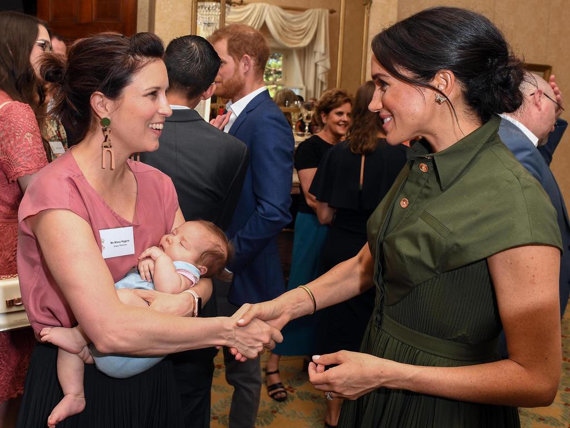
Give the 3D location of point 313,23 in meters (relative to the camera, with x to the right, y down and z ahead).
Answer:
(0.32, -2.15, 6.20)

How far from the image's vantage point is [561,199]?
8.23ft

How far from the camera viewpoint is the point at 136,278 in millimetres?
1608

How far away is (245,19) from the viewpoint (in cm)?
603

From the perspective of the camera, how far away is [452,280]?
1334mm

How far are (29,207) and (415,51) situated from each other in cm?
106

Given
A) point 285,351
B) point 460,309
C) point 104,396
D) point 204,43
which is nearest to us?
point 460,309

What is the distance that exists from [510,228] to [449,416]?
520 mm

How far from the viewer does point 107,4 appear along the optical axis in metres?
6.04

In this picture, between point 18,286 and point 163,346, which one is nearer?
point 163,346

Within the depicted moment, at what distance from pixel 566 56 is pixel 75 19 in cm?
669

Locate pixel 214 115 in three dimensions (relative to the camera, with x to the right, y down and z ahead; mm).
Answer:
(-734, -1015, 5668)

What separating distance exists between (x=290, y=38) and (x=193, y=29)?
1.12m

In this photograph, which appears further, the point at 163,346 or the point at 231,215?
the point at 231,215

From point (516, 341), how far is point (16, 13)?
258 centimetres

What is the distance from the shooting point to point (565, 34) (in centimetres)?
791

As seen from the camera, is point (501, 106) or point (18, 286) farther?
point (18, 286)

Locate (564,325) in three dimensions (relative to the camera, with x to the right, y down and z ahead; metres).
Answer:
(2.73, 1.09, 5.34)

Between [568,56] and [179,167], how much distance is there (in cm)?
763

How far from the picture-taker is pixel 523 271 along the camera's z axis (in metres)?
1.20

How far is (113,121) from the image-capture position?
1.55m

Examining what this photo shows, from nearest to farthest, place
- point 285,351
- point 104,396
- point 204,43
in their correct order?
point 104,396 < point 204,43 < point 285,351

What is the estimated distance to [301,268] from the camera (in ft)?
12.9
